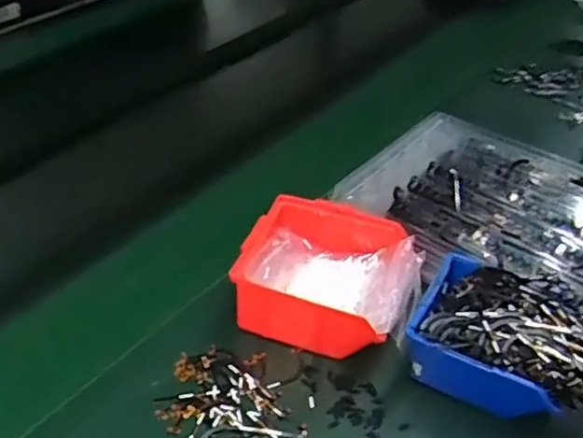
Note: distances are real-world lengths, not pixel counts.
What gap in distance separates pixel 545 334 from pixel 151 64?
1.058 metres

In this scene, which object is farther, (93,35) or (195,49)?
(195,49)

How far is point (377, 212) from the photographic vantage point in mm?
619

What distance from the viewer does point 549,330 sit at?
46.3 centimetres

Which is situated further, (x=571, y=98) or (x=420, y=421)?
(x=571, y=98)

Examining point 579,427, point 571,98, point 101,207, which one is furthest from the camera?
point 101,207

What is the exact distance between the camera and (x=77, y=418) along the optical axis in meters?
0.475

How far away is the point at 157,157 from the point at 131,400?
95.6 cm

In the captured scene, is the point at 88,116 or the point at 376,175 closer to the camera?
the point at 376,175

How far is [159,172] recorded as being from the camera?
139.3cm

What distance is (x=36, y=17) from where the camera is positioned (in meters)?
1.096

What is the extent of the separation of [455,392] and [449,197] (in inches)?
8.49

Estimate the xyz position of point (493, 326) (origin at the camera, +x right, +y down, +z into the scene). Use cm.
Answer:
(15.6, 8.3, 47.8)

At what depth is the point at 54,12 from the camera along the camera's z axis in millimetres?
1122

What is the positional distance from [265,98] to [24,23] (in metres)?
0.543

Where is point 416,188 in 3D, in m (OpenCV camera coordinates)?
(0.126, -0.029, 0.641)

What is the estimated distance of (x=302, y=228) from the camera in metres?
0.581

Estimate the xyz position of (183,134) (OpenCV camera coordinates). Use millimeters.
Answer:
(-237, -180, 1401)

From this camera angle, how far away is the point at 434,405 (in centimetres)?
48.0

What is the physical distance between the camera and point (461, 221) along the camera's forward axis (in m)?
0.596

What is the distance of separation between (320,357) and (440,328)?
101 millimetres

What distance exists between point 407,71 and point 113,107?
0.607m

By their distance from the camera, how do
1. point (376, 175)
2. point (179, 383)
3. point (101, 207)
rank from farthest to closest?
point (101, 207) → point (376, 175) → point (179, 383)
